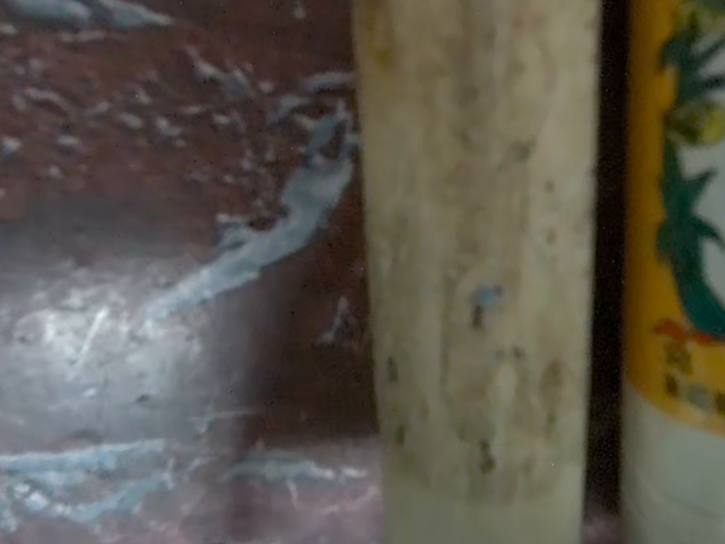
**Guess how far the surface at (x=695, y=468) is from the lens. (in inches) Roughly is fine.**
3

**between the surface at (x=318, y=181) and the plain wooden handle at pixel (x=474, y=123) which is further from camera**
surface at (x=318, y=181)

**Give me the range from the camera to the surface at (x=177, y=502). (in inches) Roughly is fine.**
4

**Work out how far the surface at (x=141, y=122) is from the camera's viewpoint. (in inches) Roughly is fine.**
3

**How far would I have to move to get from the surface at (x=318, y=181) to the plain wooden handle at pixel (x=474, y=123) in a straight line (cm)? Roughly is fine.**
3

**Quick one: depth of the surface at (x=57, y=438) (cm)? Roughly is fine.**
10

